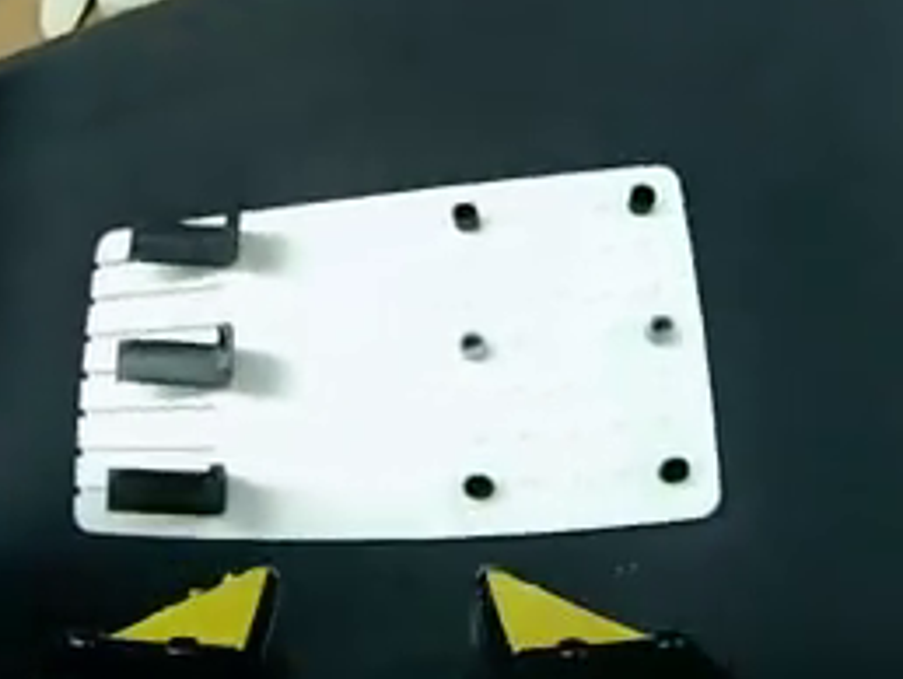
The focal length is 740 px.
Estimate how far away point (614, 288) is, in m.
0.311
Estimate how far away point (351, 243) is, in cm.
34.8
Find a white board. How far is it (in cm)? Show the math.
Position in the image: (358, 425)
Edges: (369, 199), (401, 537)
Apparent span = sqrt((401 - 369)**2 + (537 - 199)**2) = 340 px
Real span ~ 15.7 cm
Distance from the camera = focal length * real span / apparent span = 740 * 15.7 / 340 = 34.2 cm
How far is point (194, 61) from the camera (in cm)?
42.4
